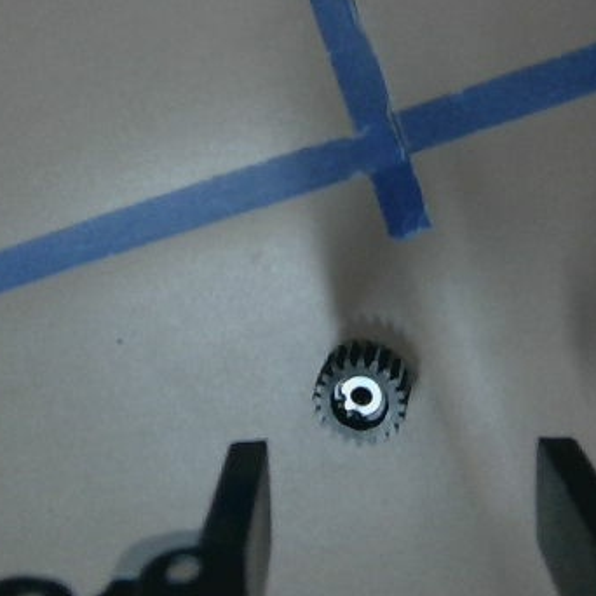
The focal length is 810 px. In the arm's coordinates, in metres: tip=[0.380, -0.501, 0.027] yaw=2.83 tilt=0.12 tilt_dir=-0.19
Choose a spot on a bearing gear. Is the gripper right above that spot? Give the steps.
Bearing gear: pixel (363, 387)
Going straight down, the gripper lands at: (409, 422)
Offset right in the picture ~ -0.010 m
Offset up in the picture ~ 0.009 m
Picture right, in the arm's axes = (cos(yaw), sin(yaw)) = (cos(2.83), sin(2.83)) = (-0.952, 0.307)
Picture up, in the arm's axes = (-sin(yaw), cos(yaw)) = (-0.307, -0.952)
Move = offset right * picture right + offset up * picture up = -0.010 * (-0.952, 0.307) + 0.009 * (-0.307, -0.952) = (0.007, -0.012) m
Target = tip + move = (0.380, -0.501) + (0.007, -0.012) = (0.387, -0.513) m
Length of the move = sqrt(0.007**2 + (-0.012)**2) = 0.014 m
Lined up (within 0.02 m)? 0.014 < 0.02, so yes
